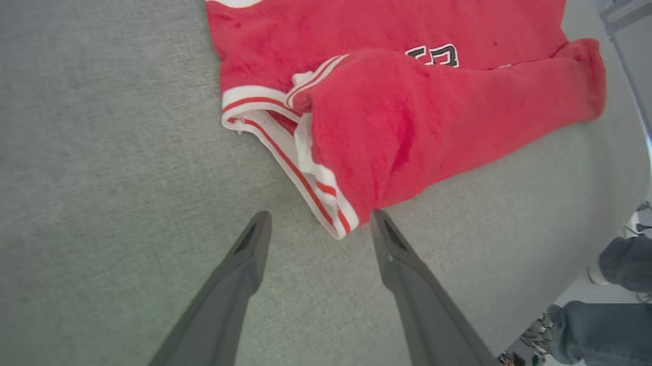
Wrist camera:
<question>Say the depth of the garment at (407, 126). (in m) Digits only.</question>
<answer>0.14</answer>
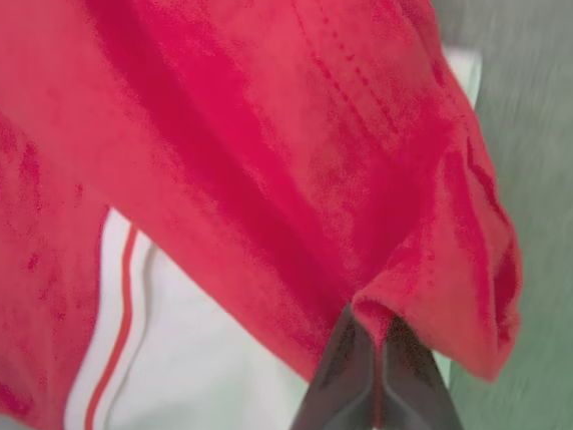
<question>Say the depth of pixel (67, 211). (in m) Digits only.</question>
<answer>0.17</answer>
